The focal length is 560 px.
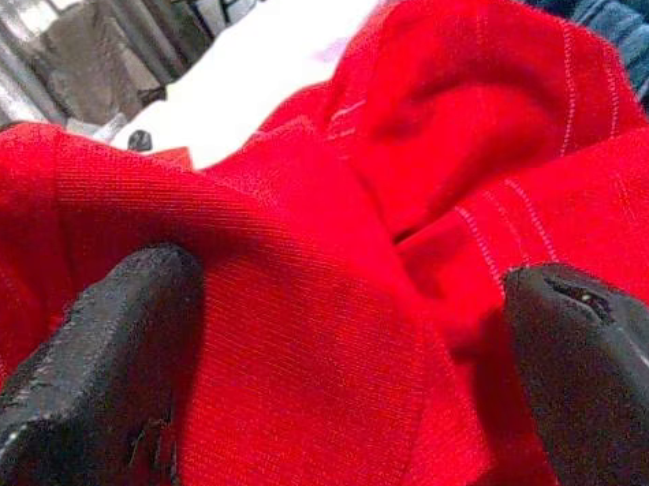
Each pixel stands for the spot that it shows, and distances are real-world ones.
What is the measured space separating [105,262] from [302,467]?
0.050 m

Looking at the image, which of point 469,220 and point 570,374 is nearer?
point 570,374

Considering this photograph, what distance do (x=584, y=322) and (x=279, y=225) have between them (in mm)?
51

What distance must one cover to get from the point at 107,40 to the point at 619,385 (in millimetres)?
1405

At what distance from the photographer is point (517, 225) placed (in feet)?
0.381

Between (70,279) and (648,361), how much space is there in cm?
9.3

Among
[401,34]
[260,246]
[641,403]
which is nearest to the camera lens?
[641,403]

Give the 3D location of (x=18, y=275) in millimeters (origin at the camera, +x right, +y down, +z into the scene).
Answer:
(-56, 6, 100)

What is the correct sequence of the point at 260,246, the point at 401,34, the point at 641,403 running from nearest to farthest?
the point at 641,403 < the point at 260,246 < the point at 401,34

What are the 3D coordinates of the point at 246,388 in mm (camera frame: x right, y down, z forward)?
(-14, 26, 98)

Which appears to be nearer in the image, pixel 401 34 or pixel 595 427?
pixel 595 427

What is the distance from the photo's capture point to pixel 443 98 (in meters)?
0.134

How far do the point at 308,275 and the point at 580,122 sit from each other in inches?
3.13

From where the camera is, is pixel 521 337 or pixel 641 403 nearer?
pixel 641 403

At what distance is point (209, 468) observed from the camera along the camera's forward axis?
0.306 ft

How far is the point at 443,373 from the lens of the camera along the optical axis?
10.0 cm

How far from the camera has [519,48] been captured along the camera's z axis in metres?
0.130

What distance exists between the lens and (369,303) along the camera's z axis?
103 millimetres

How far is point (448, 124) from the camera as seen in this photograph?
0.433 feet

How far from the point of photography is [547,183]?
11.9 centimetres

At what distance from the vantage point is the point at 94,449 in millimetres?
62

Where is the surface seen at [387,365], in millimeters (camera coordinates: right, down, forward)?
(11, 22, 101)
